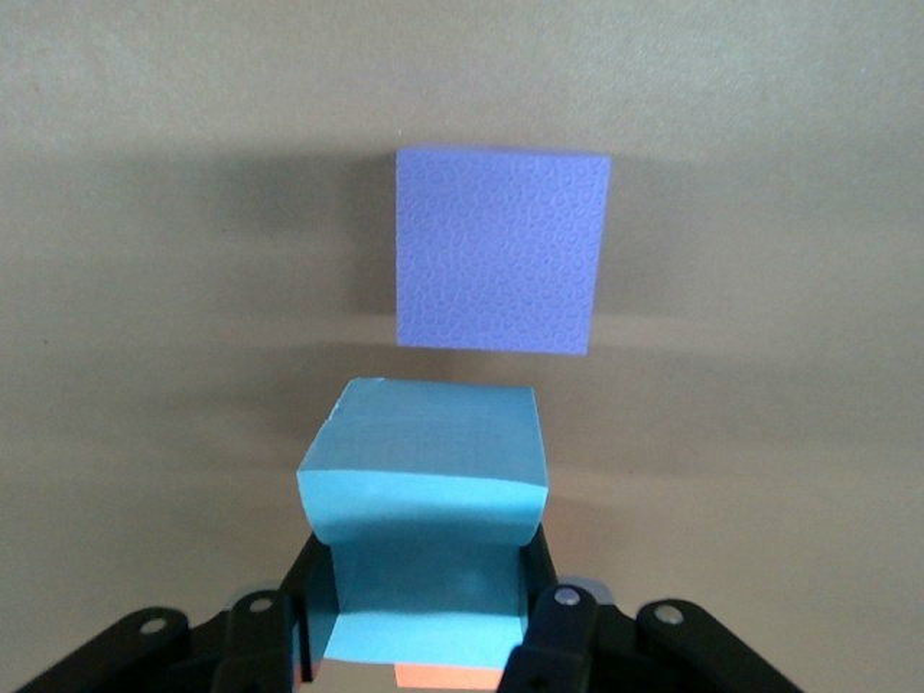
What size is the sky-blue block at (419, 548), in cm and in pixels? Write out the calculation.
True span: about 8.1 cm
Edge pixels: (415, 662), (426, 382)
Apparent span = sqrt((426 - 415)^2 + (662 - 382)^2) = 280 px
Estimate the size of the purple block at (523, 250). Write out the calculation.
True span: about 5.9 cm
Edge pixels: (397, 244), (597, 255)
Apparent span = sqrt((597 - 397)^2 + (255 - 244)^2) = 200 px
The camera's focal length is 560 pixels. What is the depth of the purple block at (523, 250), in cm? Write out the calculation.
Depth = focal length * true span / apparent span = 560 * 5.9 / 200 = 16.5 cm
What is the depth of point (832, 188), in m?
0.209
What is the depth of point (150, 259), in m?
0.233
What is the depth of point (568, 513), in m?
0.272
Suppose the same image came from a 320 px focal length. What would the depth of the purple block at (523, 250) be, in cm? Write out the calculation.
Depth = focal length * true span / apparent span = 320 * 5.9 / 200 = 9.4 cm
